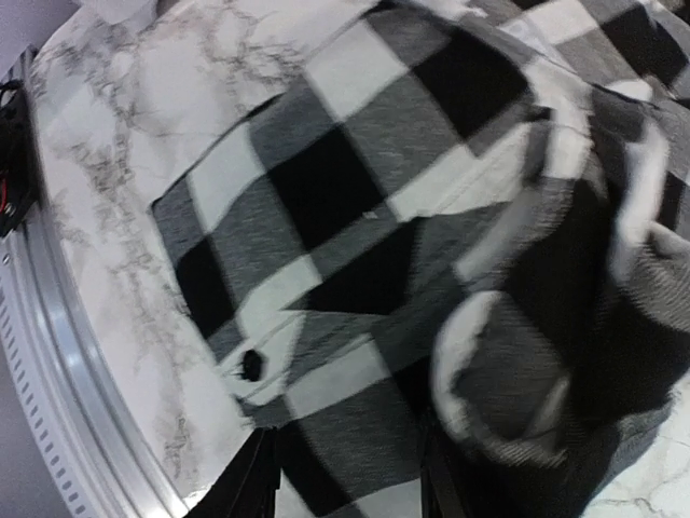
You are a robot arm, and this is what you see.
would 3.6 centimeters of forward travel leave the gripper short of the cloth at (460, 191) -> yes
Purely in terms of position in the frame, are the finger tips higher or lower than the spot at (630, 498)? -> In the frame, the finger tips appear higher than the spot at (630, 498).
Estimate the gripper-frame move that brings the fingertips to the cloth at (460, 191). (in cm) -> The TCP reaches the cloth at (460, 191) after a tool-frame translation of 4 centimeters to the right, 5 centimeters up and 7 centimeters forward.
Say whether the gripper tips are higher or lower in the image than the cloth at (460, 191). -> In the image, the gripper tips appear lower than the cloth at (460, 191).
